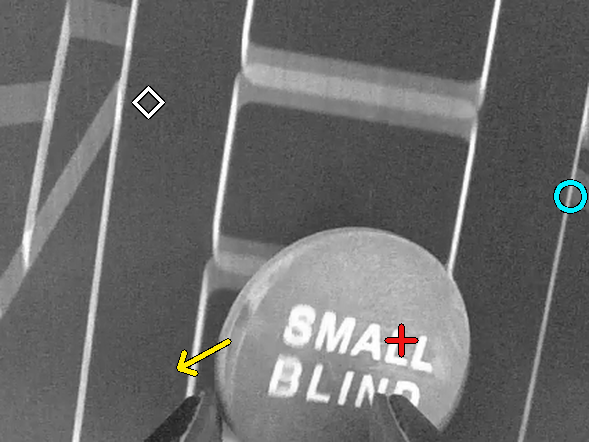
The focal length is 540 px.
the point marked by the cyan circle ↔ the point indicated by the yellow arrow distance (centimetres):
8.1
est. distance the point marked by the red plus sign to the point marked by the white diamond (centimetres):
6.2
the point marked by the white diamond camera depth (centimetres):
9.9
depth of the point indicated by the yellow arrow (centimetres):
10.2
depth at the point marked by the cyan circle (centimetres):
10.3
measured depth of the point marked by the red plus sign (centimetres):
9.2
